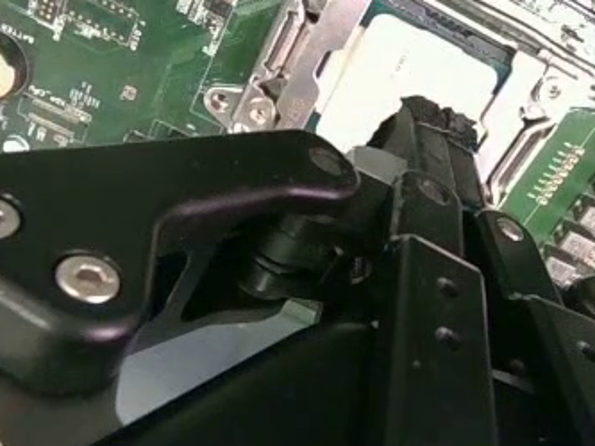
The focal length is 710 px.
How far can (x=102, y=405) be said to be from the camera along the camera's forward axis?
74 mm

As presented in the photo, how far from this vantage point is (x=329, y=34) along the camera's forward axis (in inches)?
7.45

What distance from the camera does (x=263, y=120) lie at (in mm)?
207

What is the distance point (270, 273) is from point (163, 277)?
0.058 feet

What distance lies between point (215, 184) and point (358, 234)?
27mm

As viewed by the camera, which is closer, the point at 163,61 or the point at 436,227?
the point at 436,227

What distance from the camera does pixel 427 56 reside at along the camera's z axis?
186mm

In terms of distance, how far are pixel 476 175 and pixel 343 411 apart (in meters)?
0.075

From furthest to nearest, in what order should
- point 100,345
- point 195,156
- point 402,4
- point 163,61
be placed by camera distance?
1. point 163,61
2. point 402,4
3. point 195,156
4. point 100,345

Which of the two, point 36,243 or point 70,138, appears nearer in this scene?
point 36,243

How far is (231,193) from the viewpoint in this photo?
9.4 cm

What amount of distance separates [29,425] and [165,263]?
32 millimetres

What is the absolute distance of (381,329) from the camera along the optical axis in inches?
3.31

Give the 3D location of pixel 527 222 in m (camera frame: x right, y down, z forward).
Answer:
(0.072, 0.000, 0.216)

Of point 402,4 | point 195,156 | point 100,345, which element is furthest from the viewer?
point 402,4

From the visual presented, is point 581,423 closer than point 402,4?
Yes

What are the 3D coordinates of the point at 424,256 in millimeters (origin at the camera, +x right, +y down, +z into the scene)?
(17, 4, 95)

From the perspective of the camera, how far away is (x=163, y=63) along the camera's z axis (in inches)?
8.26

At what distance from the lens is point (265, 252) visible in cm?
10.7

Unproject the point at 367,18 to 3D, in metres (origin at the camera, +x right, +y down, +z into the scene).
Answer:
(0.019, -0.055, 0.186)

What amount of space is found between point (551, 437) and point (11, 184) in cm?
6.7

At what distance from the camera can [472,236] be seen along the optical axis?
0.120 metres
